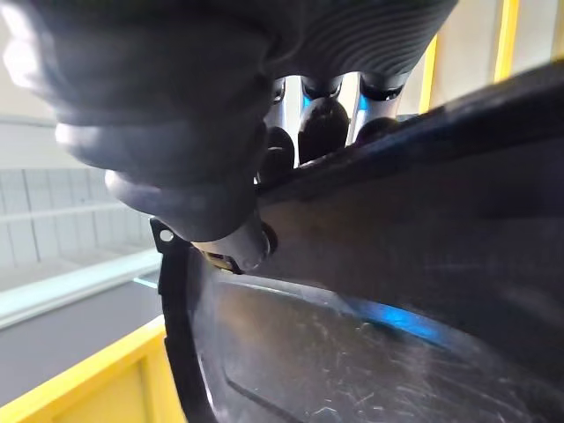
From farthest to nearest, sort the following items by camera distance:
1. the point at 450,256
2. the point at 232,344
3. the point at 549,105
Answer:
1. the point at 232,344
2. the point at 450,256
3. the point at 549,105

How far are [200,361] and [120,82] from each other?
17.0 centimetres

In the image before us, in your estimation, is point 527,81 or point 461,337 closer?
point 527,81

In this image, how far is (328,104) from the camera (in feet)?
0.35

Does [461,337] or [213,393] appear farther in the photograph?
[213,393]

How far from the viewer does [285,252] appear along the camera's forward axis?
0.12 meters

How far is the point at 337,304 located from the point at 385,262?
2.9 centimetres

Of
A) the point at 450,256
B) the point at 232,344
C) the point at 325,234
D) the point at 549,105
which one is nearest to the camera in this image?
the point at 549,105

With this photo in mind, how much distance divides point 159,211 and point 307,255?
0.06 m

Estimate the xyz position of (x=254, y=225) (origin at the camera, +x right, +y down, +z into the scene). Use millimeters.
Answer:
(-7, 2, 86)

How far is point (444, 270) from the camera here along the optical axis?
0.256 feet

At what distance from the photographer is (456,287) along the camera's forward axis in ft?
0.25

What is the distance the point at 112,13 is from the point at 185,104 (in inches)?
0.58

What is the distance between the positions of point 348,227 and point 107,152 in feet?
0.25

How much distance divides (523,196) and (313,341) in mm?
93

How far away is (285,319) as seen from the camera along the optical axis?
0.412 ft

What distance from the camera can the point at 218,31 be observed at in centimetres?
4.3

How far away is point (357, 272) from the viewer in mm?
98

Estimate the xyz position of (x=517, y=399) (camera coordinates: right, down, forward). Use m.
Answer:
(0.069, 0.051, 0.073)

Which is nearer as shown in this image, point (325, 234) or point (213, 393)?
point (325, 234)

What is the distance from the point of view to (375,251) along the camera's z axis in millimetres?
91

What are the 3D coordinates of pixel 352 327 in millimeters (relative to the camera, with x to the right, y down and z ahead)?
(30, 43, 105)

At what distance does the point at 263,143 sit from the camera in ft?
0.23
